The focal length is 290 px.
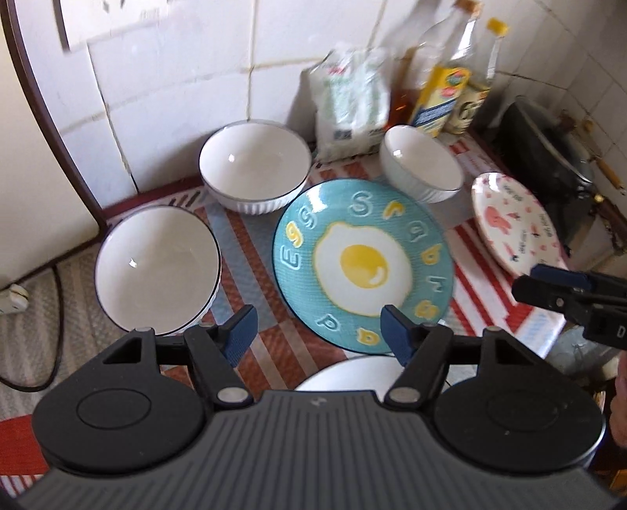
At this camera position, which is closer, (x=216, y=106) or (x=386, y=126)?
(x=216, y=106)

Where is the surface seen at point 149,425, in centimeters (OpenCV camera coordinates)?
(-3.5, 3.8, 4.4)

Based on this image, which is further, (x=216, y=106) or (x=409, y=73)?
(x=409, y=73)

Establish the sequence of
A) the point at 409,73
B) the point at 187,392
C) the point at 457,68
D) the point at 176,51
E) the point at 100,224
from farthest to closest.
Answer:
the point at 409,73
the point at 457,68
the point at 100,224
the point at 176,51
the point at 187,392

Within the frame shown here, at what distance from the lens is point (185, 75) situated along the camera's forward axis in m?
0.22

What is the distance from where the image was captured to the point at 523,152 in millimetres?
445

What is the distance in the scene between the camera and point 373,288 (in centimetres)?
30.8

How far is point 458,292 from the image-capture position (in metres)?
0.33

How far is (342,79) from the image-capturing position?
30.4cm

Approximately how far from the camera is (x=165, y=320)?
0.720 feet

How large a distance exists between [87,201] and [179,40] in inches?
6.88

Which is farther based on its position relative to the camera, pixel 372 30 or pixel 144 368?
pixel 372 30

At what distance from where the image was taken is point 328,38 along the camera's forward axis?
26.0 centimetres

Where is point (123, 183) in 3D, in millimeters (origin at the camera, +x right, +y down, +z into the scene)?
(-226, -70, 283)

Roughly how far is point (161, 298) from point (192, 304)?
40 millimetres

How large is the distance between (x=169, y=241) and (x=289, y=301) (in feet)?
0.42

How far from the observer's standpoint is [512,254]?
1.205 feet

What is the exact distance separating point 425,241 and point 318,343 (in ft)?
0.56

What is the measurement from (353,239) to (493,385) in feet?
0.90

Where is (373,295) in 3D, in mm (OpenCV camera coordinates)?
(60, 55, 304)

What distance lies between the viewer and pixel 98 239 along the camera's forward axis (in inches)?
10.34

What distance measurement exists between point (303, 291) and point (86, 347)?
0.24 metres

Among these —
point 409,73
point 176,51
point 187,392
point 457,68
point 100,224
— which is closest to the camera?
point 187,392
